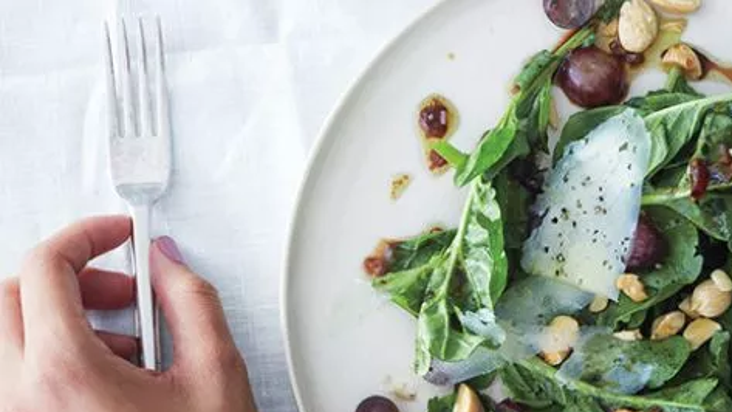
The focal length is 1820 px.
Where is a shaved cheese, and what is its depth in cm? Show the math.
Position in the image: (591, 208)
Opposite edges: (564, 281), (629, 112)
Size in pixels = sqrt((629 - 564)**2 + (281 - 112)**2) = 181 px
Physical size ~ 6.6 cm
Depth = focal length * physical size / size in pixels = 1820 * 6.6 / 181 = 66.4 cm
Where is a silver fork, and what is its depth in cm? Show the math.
Position in the image: (138, 151)
Opposite edges: (138, 20), (147, 367)
Size in pixels = sqrt((147 - 138)**2 + (367 - 20)**2) = 347 px
Physical size ~ 13.0 cm
Depth = focal length * physical size / size in pixels = 1820 * 13.0 / 347 = 68.2 cm
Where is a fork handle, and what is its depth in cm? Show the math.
Position in the image: (144, 288)
Opposite edges: (138, 203), (150, 369)
Size in pixels = sqrt((150 - 138)**2 + (369 - 203)**2) = 166 px
Physical size ~ 6.2 cm
Depth = focal length * physical size / size in pixels = 1820 * 6.2 / 166 = 68.0 cm
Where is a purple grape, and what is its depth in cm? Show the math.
Position in the image: (593, 78)
Opposite edges: (557, 70), (627, 89)
Size in pixels = sqrt((627 - 557)**2 + (89 - 70)**2) = 73 px
Physical size ~ 2.7 cm
Depth = focal length * physical size / size in pixels = 1820 * 2.7 / 73 = 67.3 cm
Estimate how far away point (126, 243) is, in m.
0.692
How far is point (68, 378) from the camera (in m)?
0.649
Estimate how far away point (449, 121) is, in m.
0.684
